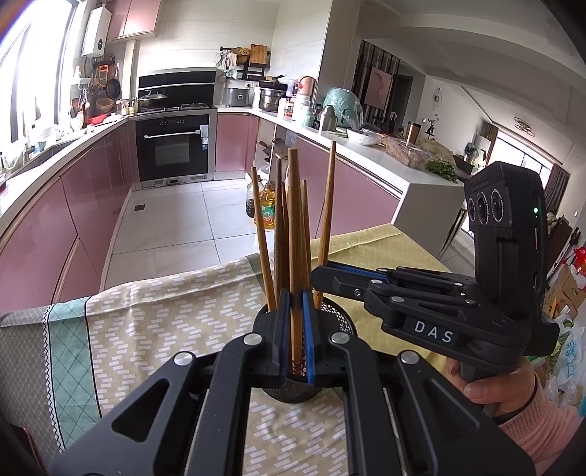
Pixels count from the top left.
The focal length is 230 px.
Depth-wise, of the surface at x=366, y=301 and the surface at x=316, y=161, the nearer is the surface at x=366, y=301.
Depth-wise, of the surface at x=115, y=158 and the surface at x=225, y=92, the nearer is the surface at x=115, y=158.
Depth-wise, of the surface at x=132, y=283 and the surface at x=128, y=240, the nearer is the surface at x=132, y=283.
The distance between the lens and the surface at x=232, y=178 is 234 cm.
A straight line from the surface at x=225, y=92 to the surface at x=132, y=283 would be 243 cm long.
